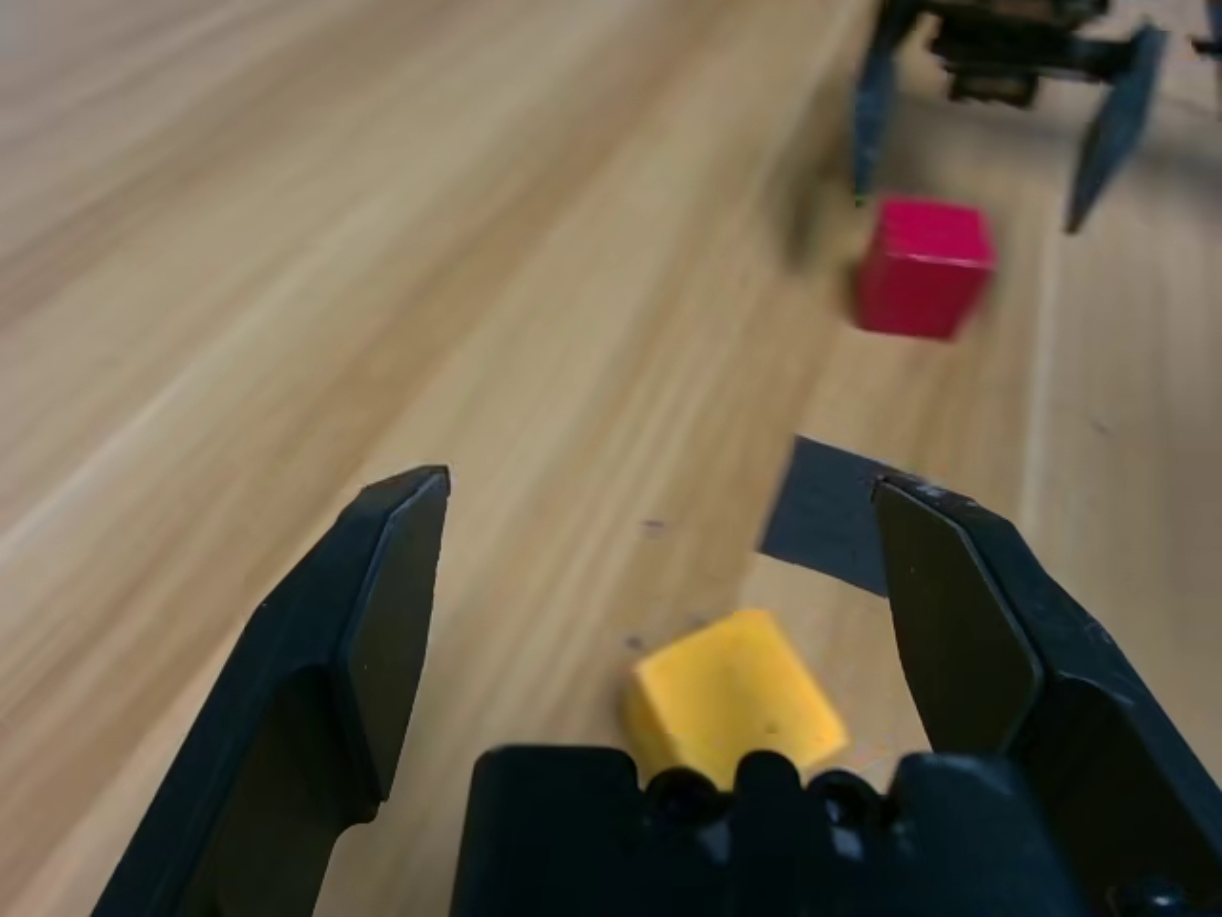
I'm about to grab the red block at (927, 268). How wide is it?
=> 1.9 in
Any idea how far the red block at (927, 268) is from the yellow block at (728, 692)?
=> My estimate is 7.8 in.
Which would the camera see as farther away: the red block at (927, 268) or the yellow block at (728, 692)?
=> It's the red block.
